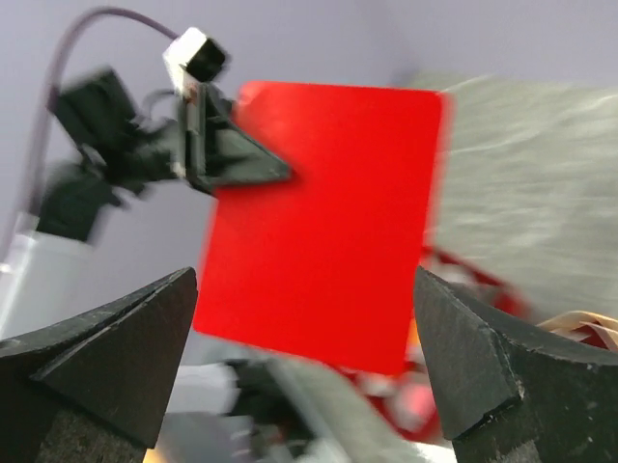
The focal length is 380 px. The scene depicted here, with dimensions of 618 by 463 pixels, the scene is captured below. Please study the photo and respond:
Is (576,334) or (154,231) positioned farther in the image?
(154,231)

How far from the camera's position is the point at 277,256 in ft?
1.100

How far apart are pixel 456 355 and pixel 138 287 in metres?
0.786

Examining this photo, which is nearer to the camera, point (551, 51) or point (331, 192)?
point (331, 192)

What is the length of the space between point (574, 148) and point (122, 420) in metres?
0.684

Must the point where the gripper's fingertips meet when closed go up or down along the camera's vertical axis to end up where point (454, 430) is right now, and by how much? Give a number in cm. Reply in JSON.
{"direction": "down", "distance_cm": 3.6}

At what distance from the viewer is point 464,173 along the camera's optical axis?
684 mm

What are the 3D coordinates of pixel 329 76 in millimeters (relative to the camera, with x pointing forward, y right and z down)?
(820, 29, -331)

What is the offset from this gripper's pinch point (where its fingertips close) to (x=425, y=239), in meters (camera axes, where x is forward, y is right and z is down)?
(0.165, 0.096, -0.010)

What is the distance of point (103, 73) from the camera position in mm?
346

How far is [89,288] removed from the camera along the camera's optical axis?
2.359 feet

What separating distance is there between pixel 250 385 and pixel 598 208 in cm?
57.5

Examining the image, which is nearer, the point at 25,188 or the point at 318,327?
the point at 318,327

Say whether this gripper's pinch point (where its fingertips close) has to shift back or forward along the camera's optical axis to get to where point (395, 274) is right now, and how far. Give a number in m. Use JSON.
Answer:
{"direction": "forward", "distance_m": 0.164}

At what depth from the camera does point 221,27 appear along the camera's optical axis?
0.671 m

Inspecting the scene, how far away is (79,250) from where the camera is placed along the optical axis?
0.382 meters

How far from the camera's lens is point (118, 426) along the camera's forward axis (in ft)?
0.301

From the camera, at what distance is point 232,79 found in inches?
28.15

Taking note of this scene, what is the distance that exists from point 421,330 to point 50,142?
0.701 m

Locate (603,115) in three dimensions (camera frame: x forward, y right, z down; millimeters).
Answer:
(576, 440, -175)

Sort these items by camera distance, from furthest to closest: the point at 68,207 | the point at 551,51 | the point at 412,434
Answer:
1. the point at 551,51
2. the point at 412,434
3. the point at 68,207

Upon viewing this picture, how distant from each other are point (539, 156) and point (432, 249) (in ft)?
0.746

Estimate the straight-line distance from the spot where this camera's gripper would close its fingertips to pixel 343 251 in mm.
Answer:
178

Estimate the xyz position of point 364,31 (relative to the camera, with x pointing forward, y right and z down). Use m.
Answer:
(0.824, 0.106, -0.433)

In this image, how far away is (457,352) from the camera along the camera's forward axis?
0.328 ft

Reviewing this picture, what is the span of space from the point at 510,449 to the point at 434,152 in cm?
27.9

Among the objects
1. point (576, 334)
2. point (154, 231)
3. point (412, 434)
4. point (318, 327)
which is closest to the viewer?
point (318, 327)
